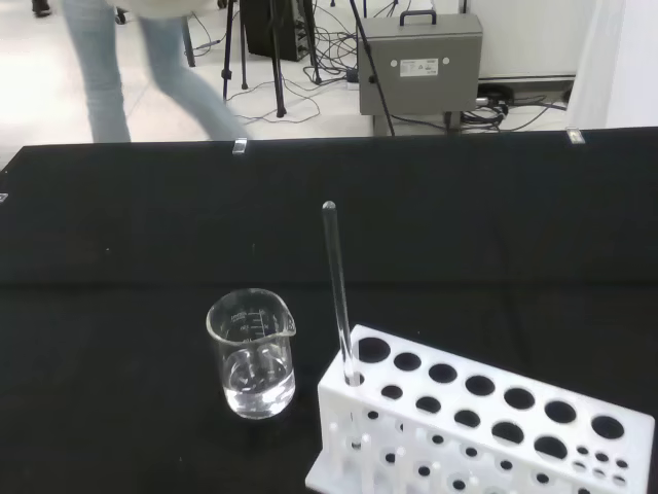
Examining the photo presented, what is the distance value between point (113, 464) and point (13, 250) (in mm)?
367

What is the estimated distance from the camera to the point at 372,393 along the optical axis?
1.528ft

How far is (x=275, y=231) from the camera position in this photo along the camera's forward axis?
30.81 inches

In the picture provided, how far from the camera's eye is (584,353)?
60.2 centimetres

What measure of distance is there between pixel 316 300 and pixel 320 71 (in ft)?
7.92

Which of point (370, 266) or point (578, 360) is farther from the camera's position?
point (370, 266)

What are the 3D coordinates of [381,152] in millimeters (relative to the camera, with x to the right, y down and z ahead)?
(73, -140, 923)

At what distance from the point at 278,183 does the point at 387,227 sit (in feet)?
0.60

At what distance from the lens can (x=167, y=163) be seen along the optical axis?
0.93 meters

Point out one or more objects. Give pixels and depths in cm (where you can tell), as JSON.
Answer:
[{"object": "beaker", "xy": [252, 354]}, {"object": "rack", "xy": [483, 426], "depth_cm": 43.9}, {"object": "rod", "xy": [339, 292], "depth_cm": 43.5}]

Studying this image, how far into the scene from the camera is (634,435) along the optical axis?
42.8 cm

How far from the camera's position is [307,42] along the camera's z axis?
2908 mm

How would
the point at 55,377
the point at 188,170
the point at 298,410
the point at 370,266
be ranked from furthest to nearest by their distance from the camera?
the point at 188,170
the point at 370,266
the point at 55,377
the point at 298,410

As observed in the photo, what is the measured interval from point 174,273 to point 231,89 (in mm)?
2238

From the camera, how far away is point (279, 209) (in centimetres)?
82.1

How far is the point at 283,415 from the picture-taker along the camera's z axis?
0.56 meters

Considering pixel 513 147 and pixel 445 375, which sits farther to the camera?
pixel 513 147

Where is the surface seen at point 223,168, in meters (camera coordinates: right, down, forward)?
(-0.157, -0.116, 0.911)
